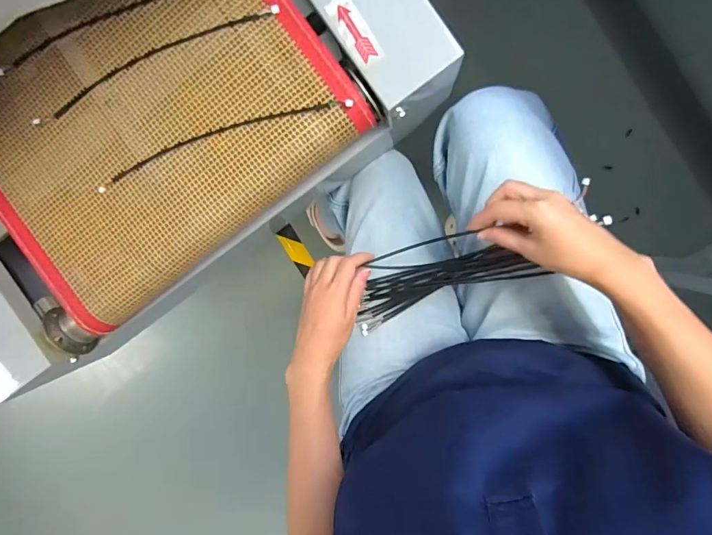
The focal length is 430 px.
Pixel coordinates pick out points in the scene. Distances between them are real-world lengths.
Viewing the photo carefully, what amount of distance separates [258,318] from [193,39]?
3.345 ft

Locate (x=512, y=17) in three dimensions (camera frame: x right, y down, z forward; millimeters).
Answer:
(360, -574, 978)

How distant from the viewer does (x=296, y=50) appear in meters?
0.411

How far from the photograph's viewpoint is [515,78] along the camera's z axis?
1.041 m

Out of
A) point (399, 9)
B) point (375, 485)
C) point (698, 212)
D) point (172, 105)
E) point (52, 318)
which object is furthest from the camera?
point (698, 212)

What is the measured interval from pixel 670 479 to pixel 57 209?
0.559 m

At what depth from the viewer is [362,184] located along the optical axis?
22.90 inches

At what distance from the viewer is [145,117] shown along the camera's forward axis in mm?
438

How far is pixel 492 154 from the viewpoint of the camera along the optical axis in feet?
1.535

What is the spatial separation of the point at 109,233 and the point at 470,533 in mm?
432

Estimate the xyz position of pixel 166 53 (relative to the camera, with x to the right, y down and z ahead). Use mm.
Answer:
(-194, -220, 433)

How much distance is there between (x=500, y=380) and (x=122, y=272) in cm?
40.2

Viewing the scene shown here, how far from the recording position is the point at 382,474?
0.313 m

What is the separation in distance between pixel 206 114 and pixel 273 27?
4.24 inches

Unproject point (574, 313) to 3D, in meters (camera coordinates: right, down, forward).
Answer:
(0.233, 0.048, 0.459)

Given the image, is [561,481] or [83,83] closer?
[561,481]

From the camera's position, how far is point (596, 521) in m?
0.222

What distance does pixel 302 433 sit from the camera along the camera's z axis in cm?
41.2

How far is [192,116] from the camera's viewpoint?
434 millimetres

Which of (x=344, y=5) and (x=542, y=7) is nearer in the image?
(x=344, y=5)

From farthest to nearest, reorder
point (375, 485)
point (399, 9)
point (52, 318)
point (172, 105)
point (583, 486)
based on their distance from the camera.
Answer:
point (52, 318)
point (172, 105)
point (399, 9)
point (375, 485)
point (583, 486)

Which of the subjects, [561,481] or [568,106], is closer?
[561,481]

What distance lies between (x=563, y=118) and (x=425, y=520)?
0.992 meters
